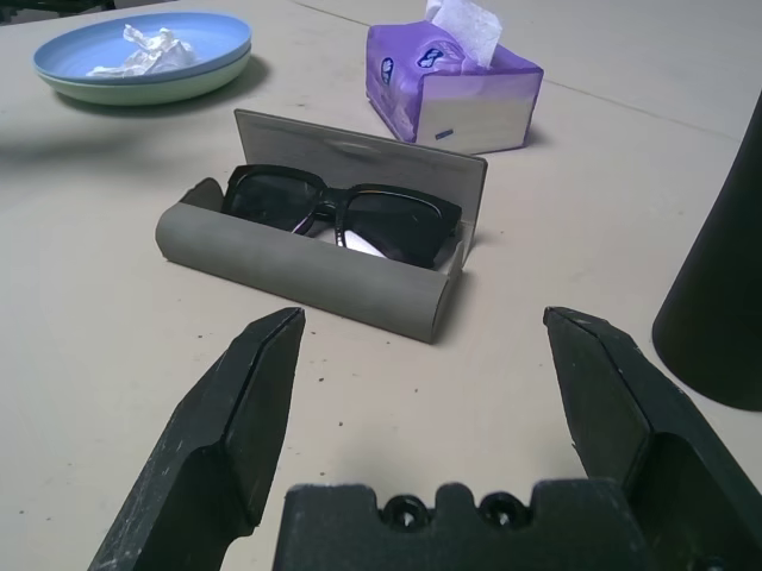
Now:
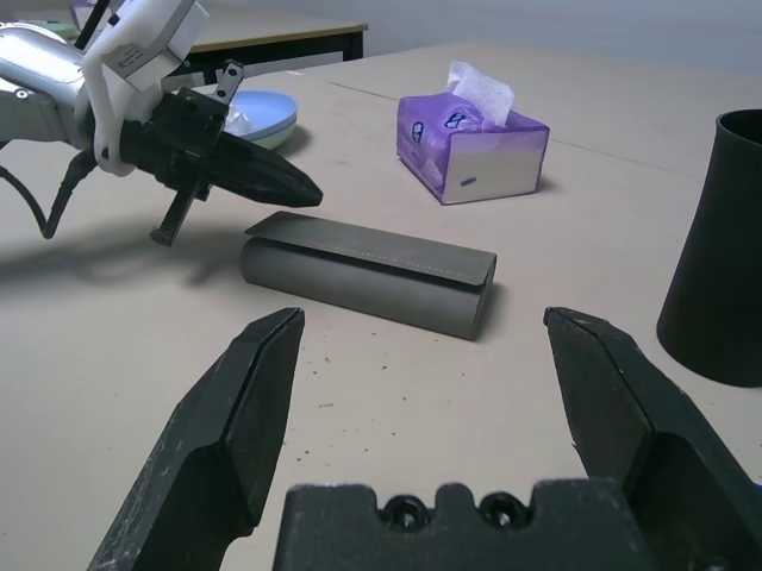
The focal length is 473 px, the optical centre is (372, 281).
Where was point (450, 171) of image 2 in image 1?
[422, 122]
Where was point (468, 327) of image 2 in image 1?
[426, 326]
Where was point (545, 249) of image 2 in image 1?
[528, 220]
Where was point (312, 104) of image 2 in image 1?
[276, 29]
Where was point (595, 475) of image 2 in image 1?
on the gripper
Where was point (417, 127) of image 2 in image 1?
[386, 65]
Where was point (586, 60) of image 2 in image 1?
out of view
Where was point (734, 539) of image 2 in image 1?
on the gripper
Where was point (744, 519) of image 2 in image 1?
on the gripper
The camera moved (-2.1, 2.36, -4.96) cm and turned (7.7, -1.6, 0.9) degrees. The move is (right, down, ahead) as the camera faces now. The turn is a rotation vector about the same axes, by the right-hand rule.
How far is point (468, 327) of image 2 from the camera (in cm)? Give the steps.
Same point in image 1: (426, 326)
Lens distortion: small
Corrected for the turn = (426, 326) rotated by (-7.7, 1.6, -0.9) degrees = (442, 391)
Shift in y = 391 - 327 = 64 px
Pixels from centre = 391 - 281 = 110 px
Depth = (focal length * move down - pixels from centre * move ahead) / shift = (473 * 2.36 - 110 * (-4.96)) / 64 = (1116.28 - (-545.6)) / 64 = 1661.88 / 64 = 26.0 cm
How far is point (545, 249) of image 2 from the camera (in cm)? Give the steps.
Same point in image 1: (528, 220)
Lens distortion: small
Corrected for the turn = (528, 220) rotated by (-7.7, 1.6, -0.9) degrees = (541, 281)
Shift in y = 281 - 249 = 32 px
Pixels from centre = 281 - 281 = 0 px
Depth = (focal length * move down - pixels from centre * move ahead) / shift = (473 * 2.36 - 0 * (-4.96)) / 32 = (1116.28 - 0) / 32 = 1116.28 / 32 = 34.9 cm
